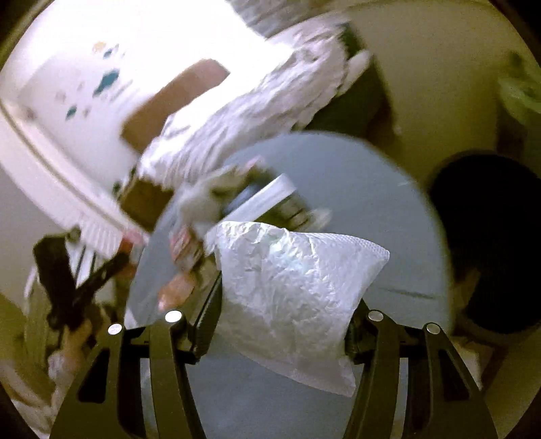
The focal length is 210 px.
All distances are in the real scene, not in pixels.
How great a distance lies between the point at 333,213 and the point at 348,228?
0.027 meters

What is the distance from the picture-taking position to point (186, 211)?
28.9cm

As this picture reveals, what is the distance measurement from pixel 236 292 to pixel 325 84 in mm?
882

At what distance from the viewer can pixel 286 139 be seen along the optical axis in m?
0.364

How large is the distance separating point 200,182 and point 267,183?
124 millimetres

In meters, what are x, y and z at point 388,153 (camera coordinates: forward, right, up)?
(0.830, 0.545, 0.336)

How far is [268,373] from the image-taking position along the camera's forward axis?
163mm

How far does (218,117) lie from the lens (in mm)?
1326

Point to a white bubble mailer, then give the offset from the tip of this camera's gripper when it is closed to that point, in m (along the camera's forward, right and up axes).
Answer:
(294,270), offset (-0.029, 0.010, 0.015)

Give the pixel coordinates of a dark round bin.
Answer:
[490,236]

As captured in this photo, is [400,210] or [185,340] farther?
[400,210]

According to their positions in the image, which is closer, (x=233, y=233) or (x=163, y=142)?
(x=233, y=233)

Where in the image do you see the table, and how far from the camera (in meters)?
(355,189), 0.224 meters

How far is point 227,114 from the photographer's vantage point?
1.254 metres

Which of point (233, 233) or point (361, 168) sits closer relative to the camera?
point (233, 233)

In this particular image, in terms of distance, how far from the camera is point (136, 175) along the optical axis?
1.861m

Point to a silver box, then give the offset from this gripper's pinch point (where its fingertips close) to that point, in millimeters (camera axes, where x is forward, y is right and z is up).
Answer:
[267,199], offset (96, -6, 65)

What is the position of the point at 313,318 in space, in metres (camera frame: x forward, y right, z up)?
(0.089, 0.019, -0.043)

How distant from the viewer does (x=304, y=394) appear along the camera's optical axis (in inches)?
5.31

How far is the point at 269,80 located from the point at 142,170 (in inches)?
58.03

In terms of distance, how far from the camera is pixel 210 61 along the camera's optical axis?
80.22 inches
